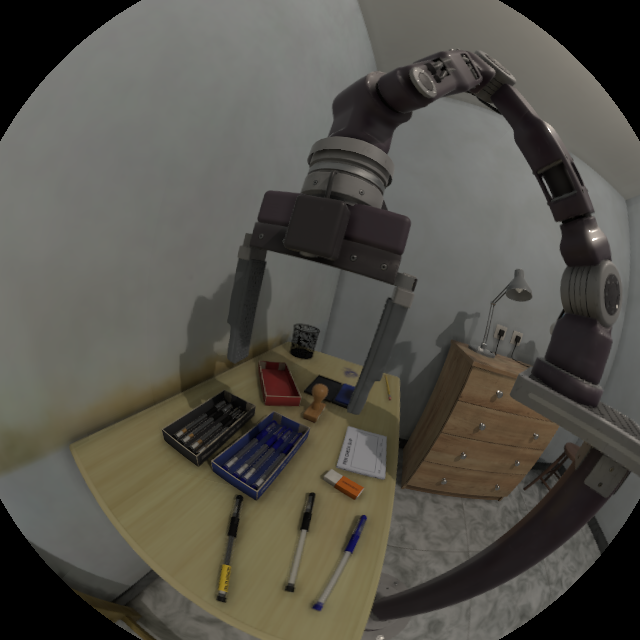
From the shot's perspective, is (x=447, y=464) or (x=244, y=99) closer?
(x=244, y=99)

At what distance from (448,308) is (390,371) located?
1.712ft

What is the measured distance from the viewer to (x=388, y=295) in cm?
124.6

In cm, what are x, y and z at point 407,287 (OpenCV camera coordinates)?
(6.0, -2.2, 14.2)

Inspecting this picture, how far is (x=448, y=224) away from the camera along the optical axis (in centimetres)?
106.2

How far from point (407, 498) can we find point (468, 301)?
1187 millimetres

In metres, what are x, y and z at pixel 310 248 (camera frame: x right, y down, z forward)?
(-0.006, -0.042, 0.124)

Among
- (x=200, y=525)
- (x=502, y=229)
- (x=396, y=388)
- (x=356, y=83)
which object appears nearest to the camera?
(x=356, y=83)

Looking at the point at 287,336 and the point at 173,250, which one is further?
the point at 287,336

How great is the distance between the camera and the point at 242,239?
1.507ft

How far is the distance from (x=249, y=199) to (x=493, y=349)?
145.1 centimetres

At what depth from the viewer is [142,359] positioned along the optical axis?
289 millimetres

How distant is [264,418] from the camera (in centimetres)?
35.8

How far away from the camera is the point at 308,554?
150 mm

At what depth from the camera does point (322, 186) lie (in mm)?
127

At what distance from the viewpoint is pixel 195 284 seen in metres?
0.372

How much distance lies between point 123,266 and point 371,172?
0.332 m

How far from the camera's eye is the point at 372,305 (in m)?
1.286

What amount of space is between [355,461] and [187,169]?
1.865ft

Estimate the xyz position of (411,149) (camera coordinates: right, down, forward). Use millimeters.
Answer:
(591, -1101, 1042)

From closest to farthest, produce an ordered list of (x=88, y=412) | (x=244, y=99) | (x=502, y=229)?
(x=88, y=412) < (x=244, y=99) < (x=502, y=229)

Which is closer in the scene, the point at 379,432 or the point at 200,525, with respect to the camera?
the point at 200,525

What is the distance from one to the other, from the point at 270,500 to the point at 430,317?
122.0cm
